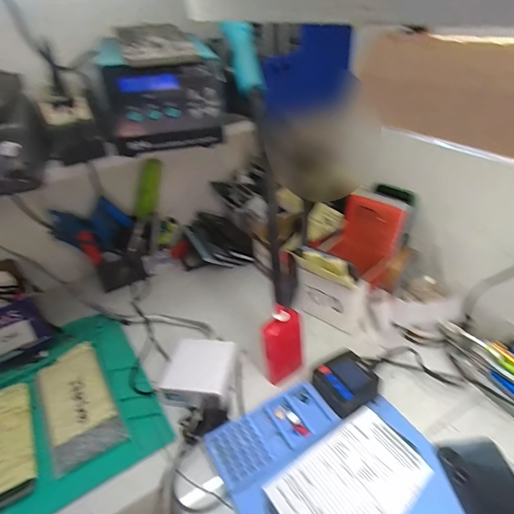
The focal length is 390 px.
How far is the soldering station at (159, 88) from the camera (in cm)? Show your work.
Edges: (160, 24), (160, 150)
Physical size: about 17.2 cm
Size in the image = 150 - 24 = 126 px
Depth = focal length * physical size / size in the image = 390 * 17.2 / 126 = 53.2 cm
